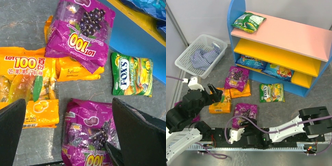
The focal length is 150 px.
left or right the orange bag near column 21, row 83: left
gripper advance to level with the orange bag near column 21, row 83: 4.0 in
